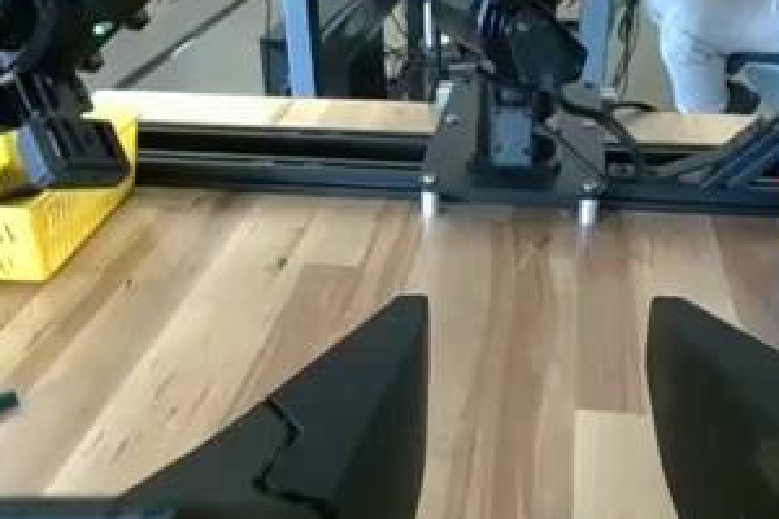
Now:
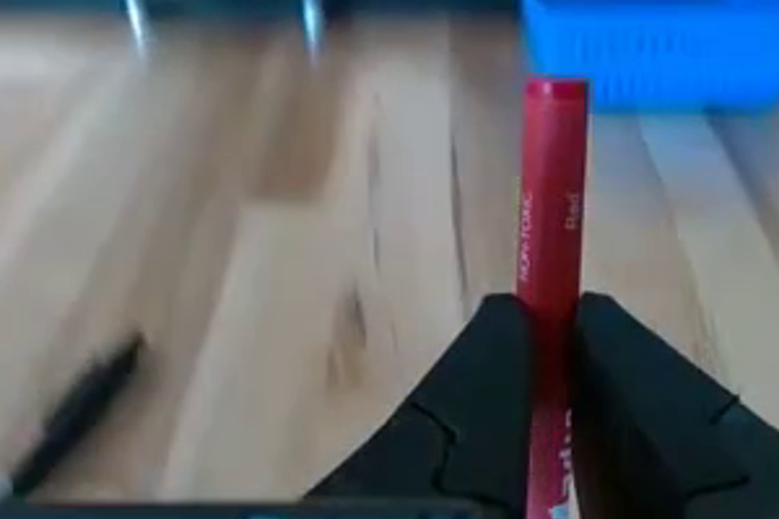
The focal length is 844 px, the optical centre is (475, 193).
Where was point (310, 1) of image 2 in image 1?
[586, 199]
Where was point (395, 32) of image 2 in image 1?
[664, 228]
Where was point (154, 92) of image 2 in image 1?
[460, 282]
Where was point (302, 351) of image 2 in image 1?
out of view
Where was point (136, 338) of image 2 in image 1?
out of view
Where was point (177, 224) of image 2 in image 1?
[516, 425]
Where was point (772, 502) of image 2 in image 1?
on the gripper
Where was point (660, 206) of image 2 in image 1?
out of view
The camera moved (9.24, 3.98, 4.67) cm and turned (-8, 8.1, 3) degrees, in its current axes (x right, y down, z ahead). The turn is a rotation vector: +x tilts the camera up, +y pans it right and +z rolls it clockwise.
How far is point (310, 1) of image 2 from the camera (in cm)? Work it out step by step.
Same point in image 1: (586, 199)
Lens distortion: small
Without the rotation = (586, 199) rotated by (8, -8.1, -3) degrees = (463, 78)
Disparity in x = 463 - 310 = 153 px
Pixels from centre = 463 - 475 = -12 px
Depth = (focal length * move right - pixels from centre * move ahead) / disparity = (844 * 9.24 - (-12) * 4.67) / 153 = (7798.56 - (-56.04)) / 153 = 7854.6 / 153 = 51.3 cm
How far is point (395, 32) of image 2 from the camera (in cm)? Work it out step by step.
Same point in image 1: (664, 228)
Lens distortion: small
Without the rotation = (664, 228) rotated by (8, -8.1, -3) degrees = (541, 104)
Disparity in x = 541 - 395 = 146 px
Pixels from centre = 541 - 475 = 66 px
Depth = (focal length * move right - pixels from centre * move ahead) / disparity = (844 * 9.24 - 66 * 4.67) / 146 = (7798.56 - 308.22) / 146 = 7490.34 / 146 = 51.3 cm
